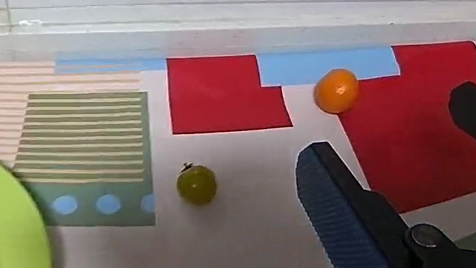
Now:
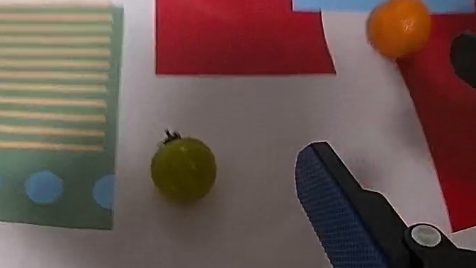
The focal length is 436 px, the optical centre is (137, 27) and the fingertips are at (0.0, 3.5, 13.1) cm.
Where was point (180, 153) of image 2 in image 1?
[194, 175]
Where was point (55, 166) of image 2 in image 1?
[113, 192]
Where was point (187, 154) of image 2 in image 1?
[198, 175]
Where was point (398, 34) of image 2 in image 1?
[334, 97]
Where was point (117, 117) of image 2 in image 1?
[150, 159]
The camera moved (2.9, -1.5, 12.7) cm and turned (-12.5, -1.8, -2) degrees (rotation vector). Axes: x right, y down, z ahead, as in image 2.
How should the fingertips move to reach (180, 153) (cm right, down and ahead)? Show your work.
In image 1: (194, 175)
Lens distortion: too large to triangulate
Estimated depth ≈ 17.8 cm
Right of the camera ≈ 1.8 cm
Down from the camera ≈ 5.3 cm
From the fingertips = (right, down, depth) - fingertips = (1.8, 5.3, 17.8) - (0.0, 3.5, 13.1) = (1.8, 1.8, 4.7) cm
If I closed now, would that point be between the fingertips? no
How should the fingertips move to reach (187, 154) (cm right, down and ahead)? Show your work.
In image 1: (198, 175)
Lens distortion: small
Corrected for the turn = (198, 175) rotated by (12.5, 1.8, 2) degrees = (205, 77)
Disparity in y = 77 - 154 = -77 px
Pixels from centre = 77 - 27 = 50 px
Depth = (focal length × move down - pixels from centre × move ahead) / disparity = (436 × (-1.5) - 50 × 12.7) / (-77) = (-654 - 635) / (-77) = -1289 / (-77) = 16.7 cm
Right of the camera ≈ 2.0 cm
Down from the camera ≈ 5.1 cm
From the fingertips = (right, down, depth) - fingertips = (2.0, 5.1, 16.7) - (0.0, 3.5, 13.1) = (2.0, 1.6, 3.6) cm
If I closed now, would that point be between the fingertips? no
